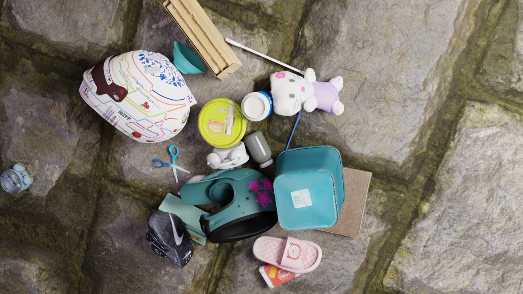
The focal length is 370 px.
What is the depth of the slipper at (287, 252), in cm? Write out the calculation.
Edges: (252, 245), (320, 261)
True span across the line of sight ~ 21.8 cm
Span in the image = sqrt((320 - 252)**2 + (261 - 245)**2) = 70 px
Depth = focal length * true span / span in the image = 370 * 21.8 / 70 = 115.2 cm
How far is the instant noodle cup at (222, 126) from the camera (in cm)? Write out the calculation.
Edges: (222, 98), (222, 148)
True span across the line of sight ~ 15.1 cm
Span in the image = 148 - 98 = 50 px
Depth = focal length * true span / span in the image = 370 * 15.1 / 50 = 111.7 cm
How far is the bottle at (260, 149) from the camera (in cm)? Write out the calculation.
Edges: (251, 133), (267, 166)
True span across the line of sight ~ 11.2 cm
Span in the image = sqrt((267 - 251)**2 + (166 - 133)**2) = 37 px
Depth = focal length * true span / span in the image = 370 * 11.2 / 37 = 112.0 cm
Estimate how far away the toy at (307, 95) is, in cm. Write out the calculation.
Edges: (270, 86), (343, 85)
True span across the line of sight ~ 20.3 cm
Span in the image = sqrt((343 - 270)**2 + (86 - 85)**2) = 73 px
Depth = focal length * true span / span in the image = 370 * 20.3 / 73 = 102.9 cm
